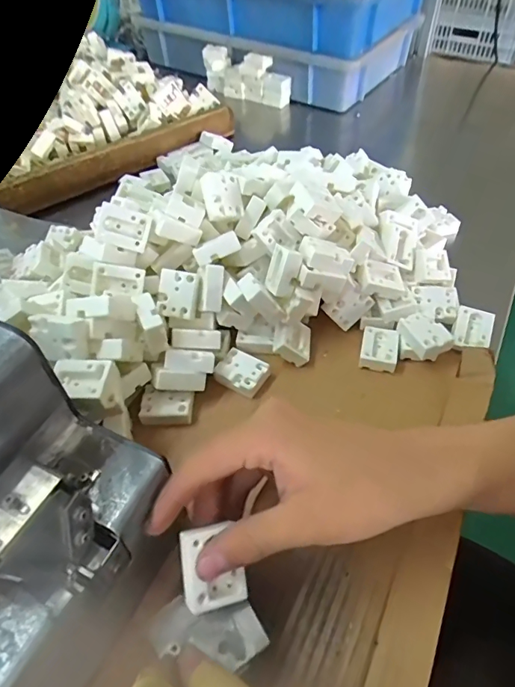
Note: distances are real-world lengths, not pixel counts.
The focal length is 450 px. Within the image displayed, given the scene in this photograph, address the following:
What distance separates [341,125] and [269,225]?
0.450m

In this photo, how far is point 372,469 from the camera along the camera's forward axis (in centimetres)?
22.2

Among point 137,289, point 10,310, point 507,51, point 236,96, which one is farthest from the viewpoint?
point 507,51

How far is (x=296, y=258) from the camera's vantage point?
0.336 m

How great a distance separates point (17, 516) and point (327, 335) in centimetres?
25.4

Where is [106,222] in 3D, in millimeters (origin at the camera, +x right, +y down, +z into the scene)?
(-111, -90, 336)

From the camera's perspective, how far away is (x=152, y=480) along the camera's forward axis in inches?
8.92

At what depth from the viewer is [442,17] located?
128.1 centimetres

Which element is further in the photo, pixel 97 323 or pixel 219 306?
pixel 219 306

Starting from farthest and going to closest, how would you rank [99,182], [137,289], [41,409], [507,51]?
[507,51] > [99,182] > [137,289] > [41,409]

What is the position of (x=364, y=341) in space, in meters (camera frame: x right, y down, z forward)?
(0.087, -0.002, 0.365)

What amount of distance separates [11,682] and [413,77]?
103.3 centimetres

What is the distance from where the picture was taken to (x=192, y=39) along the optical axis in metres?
0.740

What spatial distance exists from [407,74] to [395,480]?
2.851 feet

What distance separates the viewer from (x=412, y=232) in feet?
1.304

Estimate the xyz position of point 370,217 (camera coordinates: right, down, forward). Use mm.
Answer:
(100, -111, 394)

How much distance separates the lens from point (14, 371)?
0.201m

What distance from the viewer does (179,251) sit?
360 millimetres

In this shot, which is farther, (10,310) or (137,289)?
(137,289)

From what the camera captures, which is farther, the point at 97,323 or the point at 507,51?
the point at 507,51

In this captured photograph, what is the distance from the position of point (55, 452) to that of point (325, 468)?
0.137m

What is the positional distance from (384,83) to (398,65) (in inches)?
1.82

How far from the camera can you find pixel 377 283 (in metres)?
0.361
